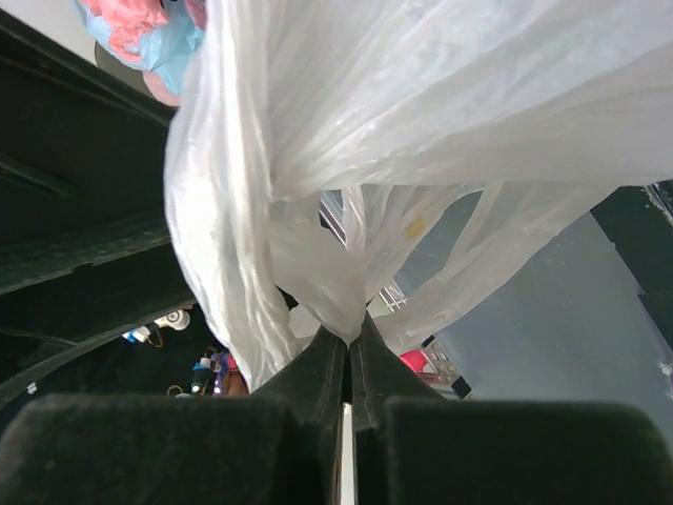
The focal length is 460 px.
distance to the spot at (1, 352) minus distance to the spot at (361, 381) ... 4 cm.
measured depth of the spot at (643, 269) ... 36 cm.
camera depth of the spot at (146, 51) ... 58 cm.
lens-to-spot at (521, 475) distance ... 3 cm.
estimated depth of the spot at (322, 406) ... 7 cm.
the spot at (98, 85) z-depth ... 9 cm.
distance the spot at (322, 406) to the spot at (521, 475) ... 5 cm.
